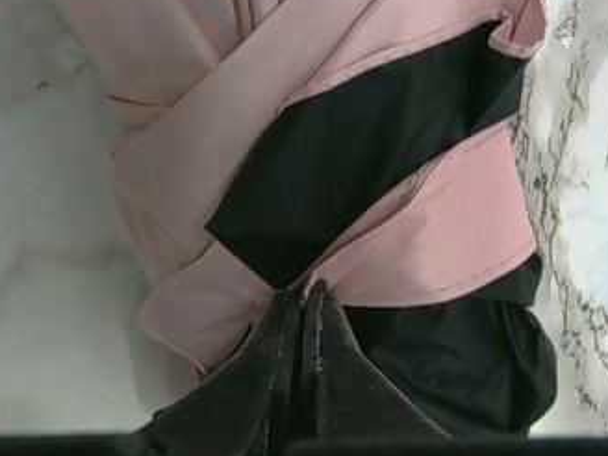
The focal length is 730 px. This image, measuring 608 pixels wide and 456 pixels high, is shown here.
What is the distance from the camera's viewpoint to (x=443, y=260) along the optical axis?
13.7cm

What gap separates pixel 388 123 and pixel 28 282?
3.67 inches

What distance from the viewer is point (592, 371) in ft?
0.73

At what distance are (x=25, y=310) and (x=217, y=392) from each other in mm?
92

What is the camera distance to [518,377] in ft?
0.50

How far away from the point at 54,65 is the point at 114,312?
58mm

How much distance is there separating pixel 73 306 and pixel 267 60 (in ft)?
0.28

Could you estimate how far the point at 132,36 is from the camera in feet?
0.41

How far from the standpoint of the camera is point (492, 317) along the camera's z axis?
0.15 m

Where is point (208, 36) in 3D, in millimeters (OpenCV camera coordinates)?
(-16, -32, 123)

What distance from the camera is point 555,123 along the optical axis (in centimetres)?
19.4

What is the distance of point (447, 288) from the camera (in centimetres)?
13.9

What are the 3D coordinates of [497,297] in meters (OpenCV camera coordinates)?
(0.039, 0.014, 0.145)

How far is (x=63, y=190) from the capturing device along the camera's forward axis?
165 millimetres

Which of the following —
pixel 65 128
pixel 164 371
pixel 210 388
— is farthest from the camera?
pixel 164 371

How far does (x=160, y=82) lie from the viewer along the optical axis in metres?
0.13

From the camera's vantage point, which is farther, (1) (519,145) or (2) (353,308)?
(1) (519,145)

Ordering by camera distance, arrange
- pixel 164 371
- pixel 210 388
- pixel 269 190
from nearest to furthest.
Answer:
pixel 210 388 → pixel 269 190 → pixel 164 371

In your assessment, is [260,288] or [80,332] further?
[80,332]

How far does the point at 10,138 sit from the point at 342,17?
0.08 metres

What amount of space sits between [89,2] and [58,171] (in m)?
0.05

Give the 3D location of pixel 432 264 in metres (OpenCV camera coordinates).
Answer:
(0.024, 0.007, 0.137)
